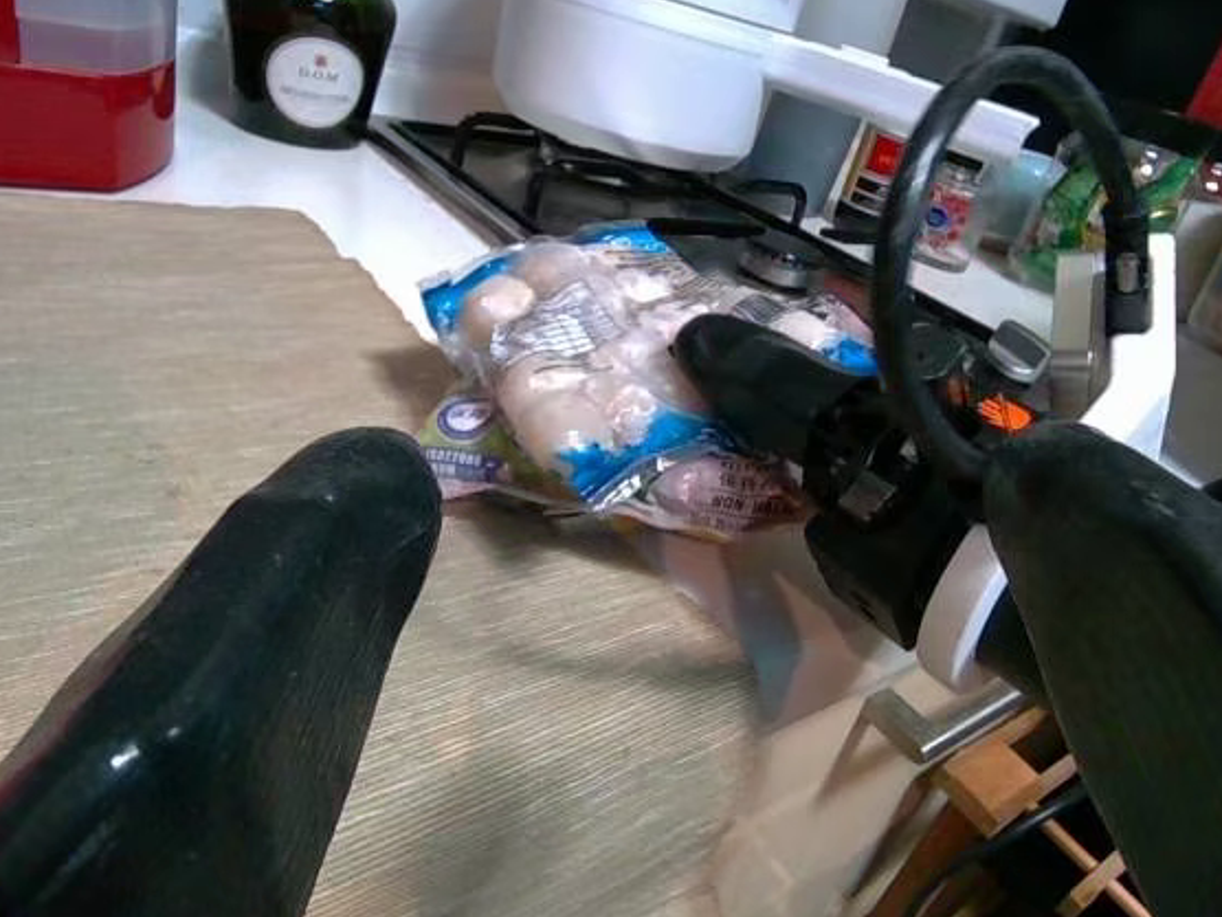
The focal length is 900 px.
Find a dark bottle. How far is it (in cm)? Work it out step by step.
Position in the image: (308, 7)
Endpoints: (226, 15), (392, 3)
Size in the image = sqrt((392 - 226)**2 + (15 - 3)**2) = 166 px
True size ~ 9.7 cm
Depth = focal length * true size / size in the image = 900 * 9.7 / 166 = 52.6 cm
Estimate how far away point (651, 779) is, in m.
0.208
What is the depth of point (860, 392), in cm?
20.9
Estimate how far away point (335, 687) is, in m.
0.073
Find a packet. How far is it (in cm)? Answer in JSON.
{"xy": [574, 363], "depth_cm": 23.6}
